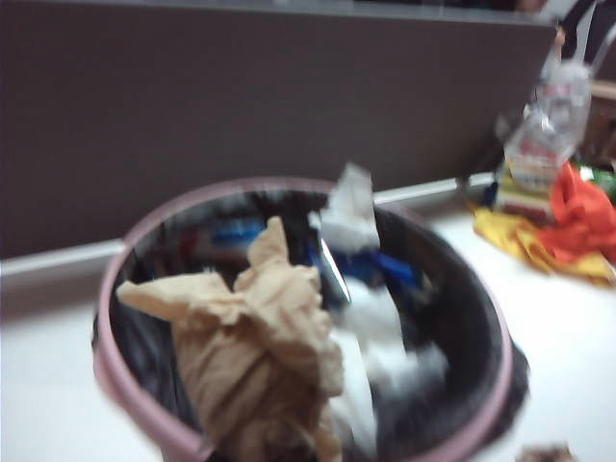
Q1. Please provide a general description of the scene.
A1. A round bin with a pink rim and a dark liner stands on a pale surface in front of a dark panel, and it contains white crumpled material and blue items. A crumpled piece of brown paper is in the foreground, overlapping the bin in the view. Orange and yellow cloth-like items lie to the right, near a clear plastic object, and the image is somewhat blurred.

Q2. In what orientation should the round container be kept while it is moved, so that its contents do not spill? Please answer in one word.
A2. Upright

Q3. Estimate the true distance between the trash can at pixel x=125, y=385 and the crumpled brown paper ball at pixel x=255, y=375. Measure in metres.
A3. 0.157 m or so.

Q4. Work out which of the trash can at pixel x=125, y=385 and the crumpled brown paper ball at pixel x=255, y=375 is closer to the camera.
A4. That's the crumpled brown paper ball.

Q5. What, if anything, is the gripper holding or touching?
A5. The gripper cannot be clearly seen, although it may be holding the crumpled brown paper that extends to the bottom edge of the view.

